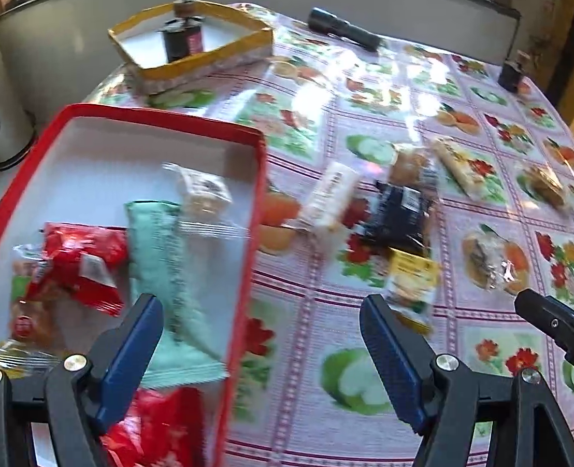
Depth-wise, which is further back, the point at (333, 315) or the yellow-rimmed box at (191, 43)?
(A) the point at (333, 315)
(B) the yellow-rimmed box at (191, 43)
B
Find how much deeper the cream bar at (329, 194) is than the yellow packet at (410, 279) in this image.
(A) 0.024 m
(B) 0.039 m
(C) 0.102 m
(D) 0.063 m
B
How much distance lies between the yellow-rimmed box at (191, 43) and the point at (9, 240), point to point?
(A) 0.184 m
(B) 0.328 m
B
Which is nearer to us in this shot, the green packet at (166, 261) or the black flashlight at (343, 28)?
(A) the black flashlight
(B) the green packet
B
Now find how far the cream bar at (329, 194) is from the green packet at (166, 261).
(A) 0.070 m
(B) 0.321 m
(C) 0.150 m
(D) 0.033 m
C
